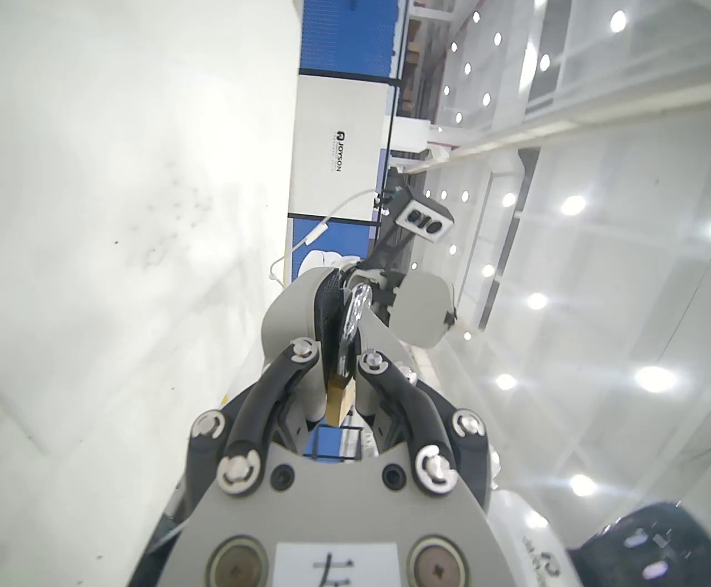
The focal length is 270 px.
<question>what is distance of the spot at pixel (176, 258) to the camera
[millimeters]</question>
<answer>220</answer>
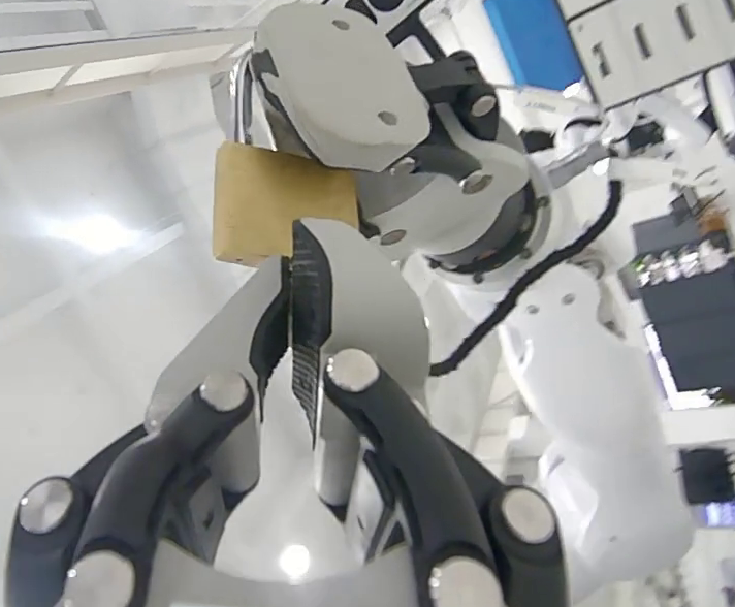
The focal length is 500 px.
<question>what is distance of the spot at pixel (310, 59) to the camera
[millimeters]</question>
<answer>145</answer>
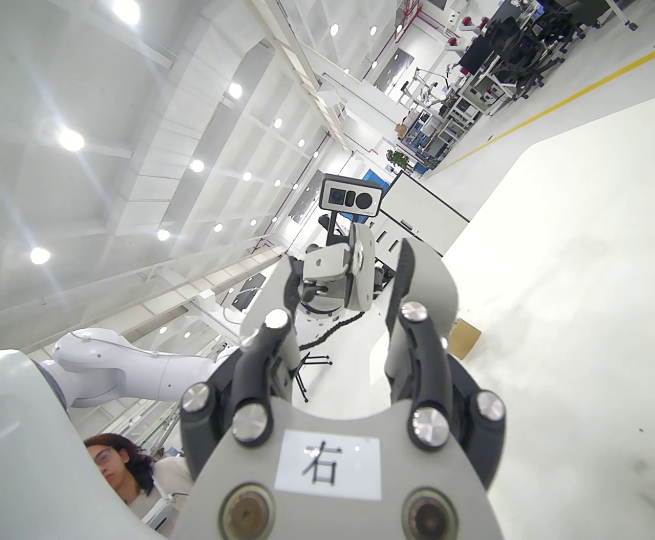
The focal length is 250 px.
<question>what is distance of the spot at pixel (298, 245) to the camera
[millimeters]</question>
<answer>7771</answer>
